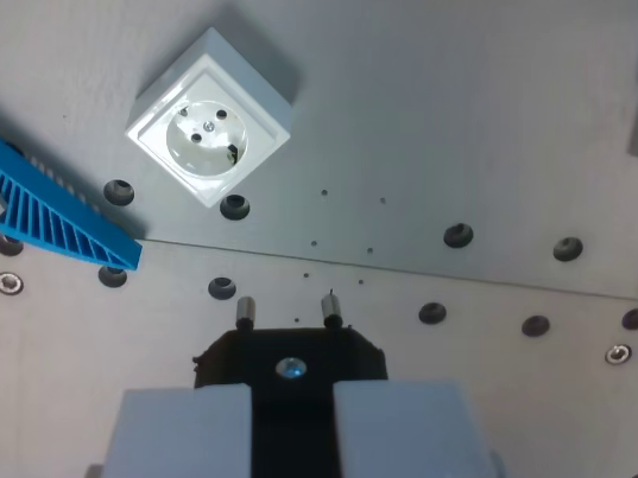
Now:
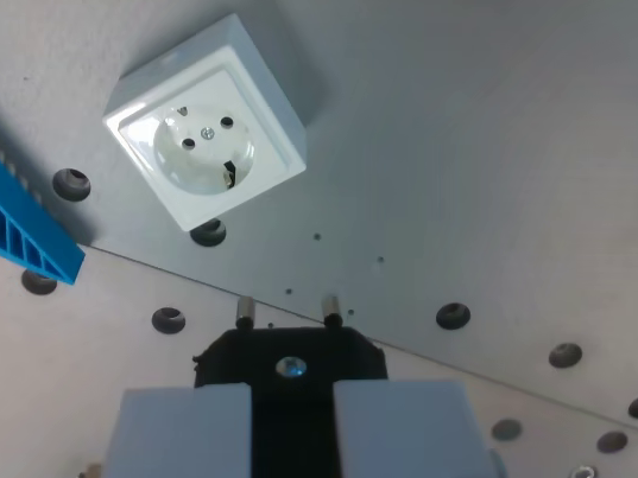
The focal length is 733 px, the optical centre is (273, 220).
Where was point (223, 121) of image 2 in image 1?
[219, 114]
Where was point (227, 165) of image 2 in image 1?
[230, 148]
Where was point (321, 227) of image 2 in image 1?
[324, 183]
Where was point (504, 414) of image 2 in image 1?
[529, 312]
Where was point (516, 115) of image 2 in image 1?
[463, 54]
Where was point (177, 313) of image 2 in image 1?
[228, 282]
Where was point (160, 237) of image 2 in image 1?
[198, 220]
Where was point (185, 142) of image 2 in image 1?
[193, 137]
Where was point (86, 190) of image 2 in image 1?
[131, 194]
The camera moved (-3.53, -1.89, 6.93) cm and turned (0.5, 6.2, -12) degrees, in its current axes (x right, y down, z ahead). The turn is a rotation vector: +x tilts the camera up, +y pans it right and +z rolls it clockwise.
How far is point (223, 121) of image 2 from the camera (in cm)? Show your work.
Same point in image 1: (219, 114)
Lens distortion: small
With the camera's turn undone = (219, 114) rotated by (-0.5, -6.2, 12) degrees = (162, 102)
Disparity in x = 162 - 223 = -61 px
Pixels from centre = 162 - 273 = -111 px
Depth = (focal length * move right - pixels from centre * move ahead) / disparity = (733 * (-3.53) - (-111) * 6.93) / (-61) = (-2587.49 - (-769.23)) / (-61) = -1818.26 / (-61) = 29.8 cm
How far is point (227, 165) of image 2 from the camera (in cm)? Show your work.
Same point in image 1: (230, 148)
Lens distortion: small
With the camera's turn undone = (230, 148) rotated by (-0.5, -6.2, 12) degrees = (166, 138)
Disparity in x = 166 - 227 = -61 px
Pixels from centre = 166 - 273 = -107 px
Depth = (focal length * move right - pixels from centre * move ahead) / disparity = (733 * (-3.53) - (-107) * 6.93) / (-61) = (-2587.49 - (-741.51)) / (-61) = -1845.98 / (-61) = 30.3 cm
